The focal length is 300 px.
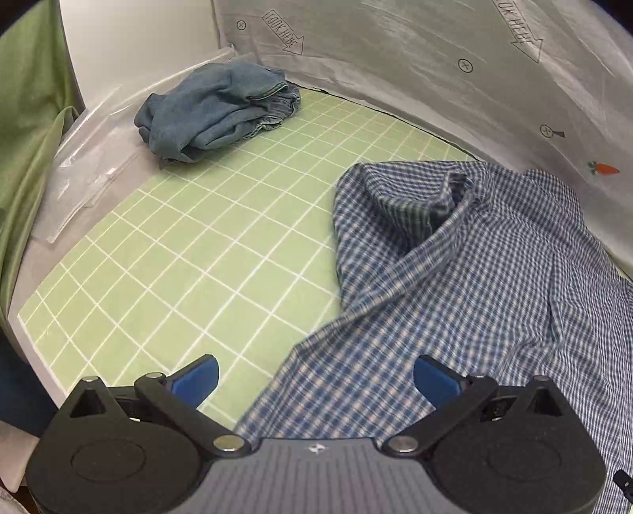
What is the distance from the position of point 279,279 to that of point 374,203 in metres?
0.138

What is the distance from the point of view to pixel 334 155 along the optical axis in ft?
1.300

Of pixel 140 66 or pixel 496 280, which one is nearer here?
pixel 496 280

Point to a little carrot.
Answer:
(604,169)

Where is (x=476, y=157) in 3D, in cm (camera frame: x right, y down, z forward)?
(31.3, -24.9, 46.9)

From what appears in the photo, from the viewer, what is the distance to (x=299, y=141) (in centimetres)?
40.9

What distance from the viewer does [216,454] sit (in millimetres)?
55

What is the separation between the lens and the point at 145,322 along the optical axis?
0.234 m

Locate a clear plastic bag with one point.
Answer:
(87, 173)

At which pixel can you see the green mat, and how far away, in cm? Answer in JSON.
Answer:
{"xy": [178, 252], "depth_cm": 27.7}

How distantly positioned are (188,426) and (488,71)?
1.992 ft

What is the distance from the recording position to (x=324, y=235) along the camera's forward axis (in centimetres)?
31.1

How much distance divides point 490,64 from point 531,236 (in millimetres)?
314

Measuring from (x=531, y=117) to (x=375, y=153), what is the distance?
1.062ft

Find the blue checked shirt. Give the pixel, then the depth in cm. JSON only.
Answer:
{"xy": [455, 284], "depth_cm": 29.6}

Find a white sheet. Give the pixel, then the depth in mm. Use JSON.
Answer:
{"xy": [435, 59], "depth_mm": 388}

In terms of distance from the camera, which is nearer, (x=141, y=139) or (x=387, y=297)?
(x=387, y=297)

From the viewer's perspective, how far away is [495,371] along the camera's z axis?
0.233 meters

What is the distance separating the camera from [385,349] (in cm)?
23.5

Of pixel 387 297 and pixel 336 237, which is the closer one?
pixel 387 297

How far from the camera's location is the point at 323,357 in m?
0.223

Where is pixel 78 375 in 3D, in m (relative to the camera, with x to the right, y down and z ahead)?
(-0.217, 0.083, 0.194)
